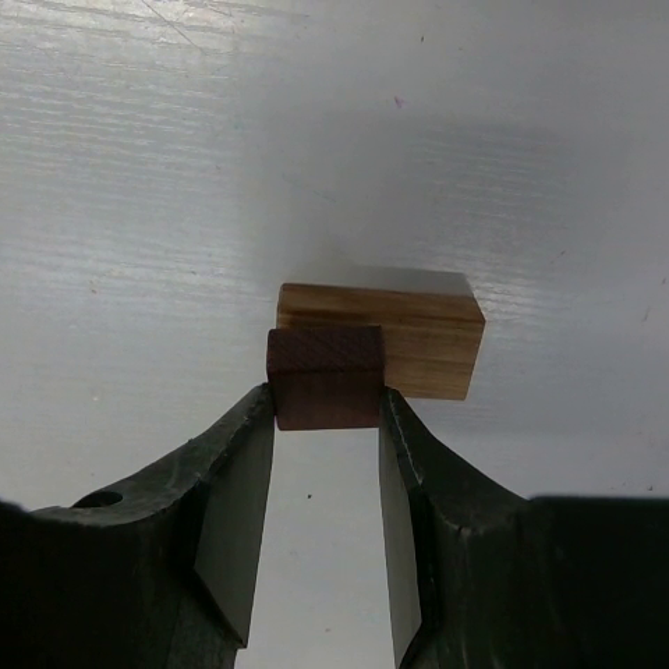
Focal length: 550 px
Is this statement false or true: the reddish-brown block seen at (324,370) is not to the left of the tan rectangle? false
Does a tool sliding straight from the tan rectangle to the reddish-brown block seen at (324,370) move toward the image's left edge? yes
